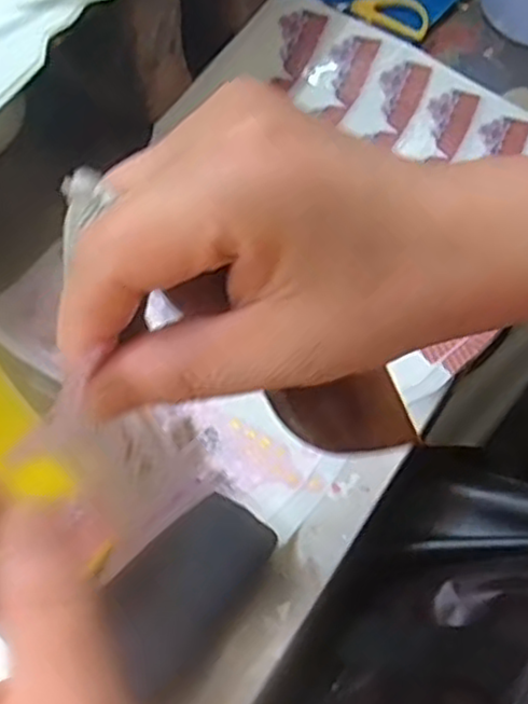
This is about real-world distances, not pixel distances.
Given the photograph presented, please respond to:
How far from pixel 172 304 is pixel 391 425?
0.099 metres

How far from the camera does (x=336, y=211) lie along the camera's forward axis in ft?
0.585

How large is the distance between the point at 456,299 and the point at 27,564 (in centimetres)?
13.2

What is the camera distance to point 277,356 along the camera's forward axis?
0.199 metres

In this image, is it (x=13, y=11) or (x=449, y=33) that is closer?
(x=13, y=11)

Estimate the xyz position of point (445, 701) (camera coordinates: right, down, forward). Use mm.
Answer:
(87, 166, 343)

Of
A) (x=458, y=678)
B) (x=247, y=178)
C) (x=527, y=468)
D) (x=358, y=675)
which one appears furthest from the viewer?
(x=527, y=468)

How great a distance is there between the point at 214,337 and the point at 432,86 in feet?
1.484

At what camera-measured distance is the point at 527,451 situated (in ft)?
3.286

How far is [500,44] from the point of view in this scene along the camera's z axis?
60.1 centimetres

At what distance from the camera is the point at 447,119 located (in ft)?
1.854

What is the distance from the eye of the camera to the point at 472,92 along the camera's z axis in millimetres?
574

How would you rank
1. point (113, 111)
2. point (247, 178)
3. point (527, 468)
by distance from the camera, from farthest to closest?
point (527, 468)
point (113, 111)
point (247, 178)

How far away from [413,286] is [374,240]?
1.8 cm

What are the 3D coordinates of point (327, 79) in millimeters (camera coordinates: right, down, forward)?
(49, -206, 584)

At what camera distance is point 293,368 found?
201mm

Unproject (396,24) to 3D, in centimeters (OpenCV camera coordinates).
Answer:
(10.3, -25.2, 59.2)

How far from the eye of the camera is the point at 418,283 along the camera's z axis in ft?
0.631

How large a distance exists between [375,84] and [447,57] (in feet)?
0.223

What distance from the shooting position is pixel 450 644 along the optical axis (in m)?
0.378

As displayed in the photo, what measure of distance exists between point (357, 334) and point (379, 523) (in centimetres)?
33.7

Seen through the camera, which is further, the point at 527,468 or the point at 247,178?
the point at 527,468

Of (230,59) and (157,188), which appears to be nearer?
(157,188)
